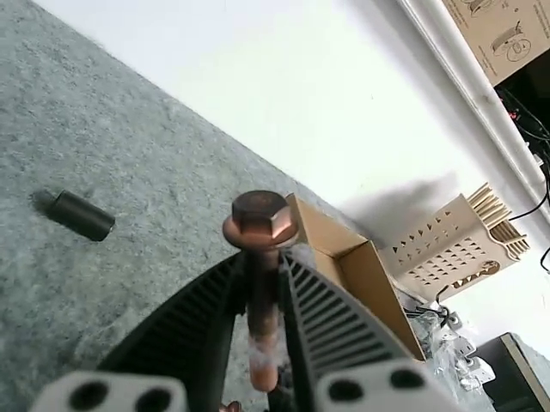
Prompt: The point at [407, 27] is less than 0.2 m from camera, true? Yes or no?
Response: No.

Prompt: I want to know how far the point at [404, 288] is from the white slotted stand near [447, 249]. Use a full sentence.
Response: The Euclidean distance from the point at [404, 288] to the white slotted stand near [447, 249] measures 0.100 m.

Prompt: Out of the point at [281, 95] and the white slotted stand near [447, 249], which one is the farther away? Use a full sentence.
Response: Of the point at [281, 95] and the white slotted stand near [447, 249], the one with the larger depth is the white slotted stand near [447, 249].

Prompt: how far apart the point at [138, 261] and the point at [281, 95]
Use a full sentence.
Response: Taking depth into account, the point at [138, 261] and the point at [281, 95] are 0.291 m apart.

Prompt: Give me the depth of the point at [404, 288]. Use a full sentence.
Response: Relative to the camera, the point at [404, 288] sits at a depth of 0.658 m.

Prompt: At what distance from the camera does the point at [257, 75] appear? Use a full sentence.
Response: The point at [257, 75] has a depth from the camera of 0.445 m.

